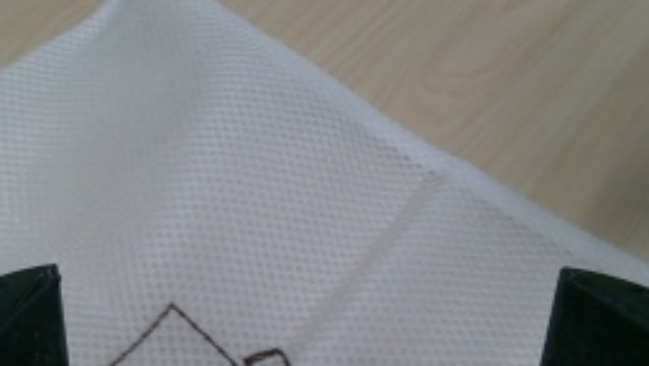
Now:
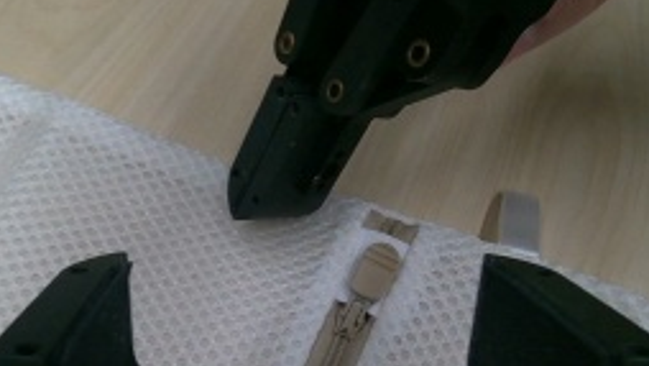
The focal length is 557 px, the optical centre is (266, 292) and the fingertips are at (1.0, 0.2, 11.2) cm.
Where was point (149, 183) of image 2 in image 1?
[517, 232]
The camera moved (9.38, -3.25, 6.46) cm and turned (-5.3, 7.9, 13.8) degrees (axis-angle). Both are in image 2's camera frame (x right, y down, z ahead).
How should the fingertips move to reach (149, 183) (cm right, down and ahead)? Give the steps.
Match in image 1: (517, 232)
Lens distortion: small
With the camera's turn undone = (517, 232) rotated by (5.3, -7.9, -13.8) degrees = (407, 136)
Shift in x = 407 - 149 = 258 px
Pixels from centre = 407 - 266 = 141 px
Depth = (focal length * move right - pixels from centre * move ahead) / shift = (557 * 9.38 - 141 * 6.46) / 258 = (5224.66 - 910.86) / 258 = 4313.8 / 258 = 16.7 cm
Right of the camera = (x - centre x) * depth / focal length = (149 - 266) * 16.7 / 557 = -3.5 cm
Down from the camera = (y - centre y) * depth / focal length = (183 - 292) * 16.7 / 557 = -3.3 cm
From the fingertips = (right, down, depth) - fingertips = (-3.5, -3.3, 16.7) - (1.0, 0.2, 11.2) = (-4.5, -3.5, 5.5) cm
Between the fingers? no
